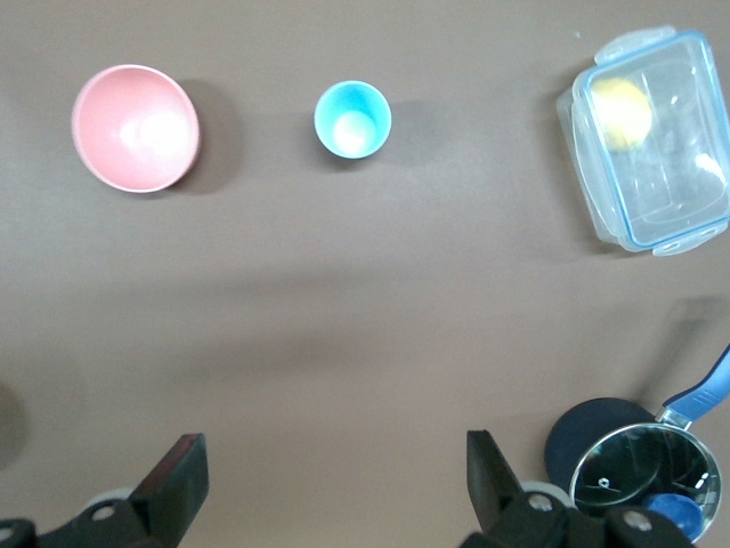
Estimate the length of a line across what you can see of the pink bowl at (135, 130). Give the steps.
True size ≈ 13.7 cm
Edge pixels: (135, 65), (135, 192)
Size in the image = 192 - 65 = 127 px
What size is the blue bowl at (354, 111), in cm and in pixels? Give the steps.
True size ≈ 9.1 cm
Edge pixels: (352, 81), (352, 158)
Size in the image = 158 - 81 = 77 px
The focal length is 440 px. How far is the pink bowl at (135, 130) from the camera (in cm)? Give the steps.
Distance from the camera = focal length × true size / size in the image = 440 × 13.7 / 127 = 47.5 cm
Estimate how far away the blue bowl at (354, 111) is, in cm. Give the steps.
Distance from the camera = focal length × true size / size in the image = 440 × 9.1 / 77 = 52.0 cm
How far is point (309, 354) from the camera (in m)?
0.564
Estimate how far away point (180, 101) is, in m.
0.495
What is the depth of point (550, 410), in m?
0.573
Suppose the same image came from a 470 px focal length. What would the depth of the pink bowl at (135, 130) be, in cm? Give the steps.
Distance from the camera = focal length × true size / size in the image = 470 × 13.7 / 127 = 50.7 cm
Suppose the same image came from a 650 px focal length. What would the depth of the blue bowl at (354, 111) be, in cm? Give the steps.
Distance from the camera = focal length × true size / size in the image = 650 × 9.1 / 77 = 76.8 cm
